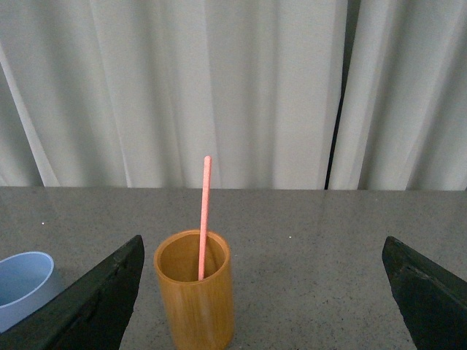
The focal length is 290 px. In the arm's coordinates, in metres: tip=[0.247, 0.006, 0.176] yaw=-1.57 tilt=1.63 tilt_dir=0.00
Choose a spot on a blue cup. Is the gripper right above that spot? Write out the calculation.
Blue cup: at (30, 278)
Spot straight below the gripper: below the picture
Error right in the picture ~ -0.263 m
Error up in the picture ~ 0.179 m
Picture right, in the arm's axes = (cos(yaw), sin(yaw)) = (cos(-1.57), sin(-1.57)) = (0.001, -1.000)
Picture up, in the arm's axes = (-sin(yaw), cos(yaw)) = (1.000, 0.001)
Move = error right * picture right + error up * picture up = -0.263 * (0.001, -1.000) + 0.179 * (1.000, 0.001) = (0.179, 0.263) m
Target = tip + move = (0.247, 0.006) + (0.179, 0.263) = (0.426, 0.269) m
Length of the move = sqrt(0.179**2 + 0.263**2) = 0.318 m
Lined up (within 0.02 m)? 0.318 >= 0.02, so no
